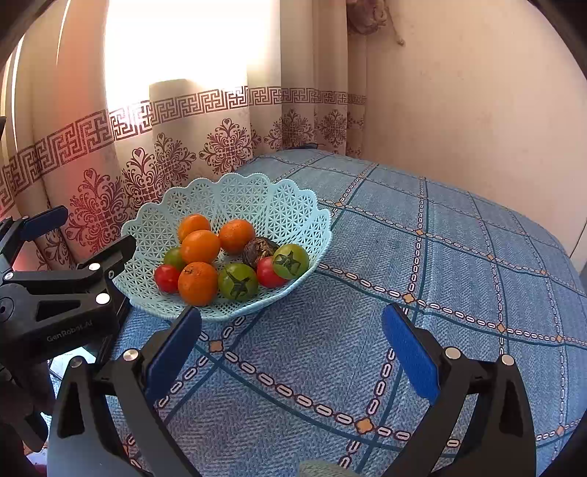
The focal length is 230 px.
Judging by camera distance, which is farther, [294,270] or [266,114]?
[266,114]

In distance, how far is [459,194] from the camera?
401 mm

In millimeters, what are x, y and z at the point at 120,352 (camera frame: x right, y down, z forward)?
(-149, 96, 139)

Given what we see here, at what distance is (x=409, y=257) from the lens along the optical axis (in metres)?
0.243

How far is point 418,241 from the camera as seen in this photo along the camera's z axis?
26.7cm

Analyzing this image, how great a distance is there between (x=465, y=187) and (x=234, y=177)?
109.7 centimetres

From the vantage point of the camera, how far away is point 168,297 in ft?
0.582

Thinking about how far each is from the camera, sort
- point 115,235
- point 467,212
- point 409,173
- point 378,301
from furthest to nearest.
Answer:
1. point 409,173
2. point 467,212
3. point 115,235
4. point 378,301

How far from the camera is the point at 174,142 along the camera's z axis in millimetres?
393

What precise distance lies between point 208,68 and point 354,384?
0.547 metres

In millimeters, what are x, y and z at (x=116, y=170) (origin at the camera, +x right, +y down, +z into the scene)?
(-231, -95, 223)

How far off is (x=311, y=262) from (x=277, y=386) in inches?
3.96

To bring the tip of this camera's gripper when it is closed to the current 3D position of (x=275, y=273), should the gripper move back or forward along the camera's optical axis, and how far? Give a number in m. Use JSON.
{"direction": "forward", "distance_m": 0.050}

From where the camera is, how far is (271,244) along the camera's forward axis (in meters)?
0.217

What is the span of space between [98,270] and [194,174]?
43.2cm

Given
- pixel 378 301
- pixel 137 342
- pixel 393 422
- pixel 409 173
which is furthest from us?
pixel 409 173

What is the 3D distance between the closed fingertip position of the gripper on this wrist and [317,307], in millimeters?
69

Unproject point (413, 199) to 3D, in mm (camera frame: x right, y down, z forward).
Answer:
(213, -74, 350)

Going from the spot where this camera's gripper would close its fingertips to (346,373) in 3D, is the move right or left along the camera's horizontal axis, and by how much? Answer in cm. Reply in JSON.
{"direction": "right", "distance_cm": 4.0}

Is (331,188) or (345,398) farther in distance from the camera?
(331,188)

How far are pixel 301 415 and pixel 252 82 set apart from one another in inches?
24.05

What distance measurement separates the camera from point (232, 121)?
418mm

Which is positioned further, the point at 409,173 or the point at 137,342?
the point at 409,173

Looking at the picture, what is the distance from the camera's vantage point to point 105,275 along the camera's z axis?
0.301 ft

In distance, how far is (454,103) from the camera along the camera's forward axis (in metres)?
0.683

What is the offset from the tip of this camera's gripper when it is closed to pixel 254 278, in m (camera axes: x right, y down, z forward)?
(-0.031, -0.007, 0.054)

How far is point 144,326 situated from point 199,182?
0.618 feet
